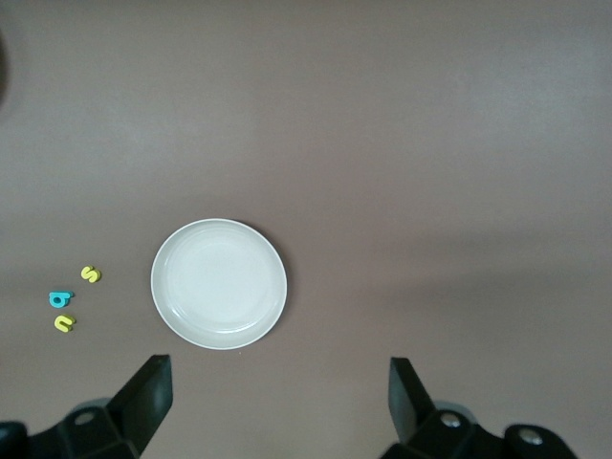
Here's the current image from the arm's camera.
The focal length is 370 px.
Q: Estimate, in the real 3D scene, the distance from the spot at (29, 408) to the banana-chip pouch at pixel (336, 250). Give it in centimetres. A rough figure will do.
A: Not in view
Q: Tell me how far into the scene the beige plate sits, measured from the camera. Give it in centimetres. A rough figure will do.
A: 56 centimetres
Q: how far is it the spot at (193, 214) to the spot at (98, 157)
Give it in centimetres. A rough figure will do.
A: 16 centimetres
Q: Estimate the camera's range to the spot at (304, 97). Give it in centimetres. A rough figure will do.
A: 51 centimetres
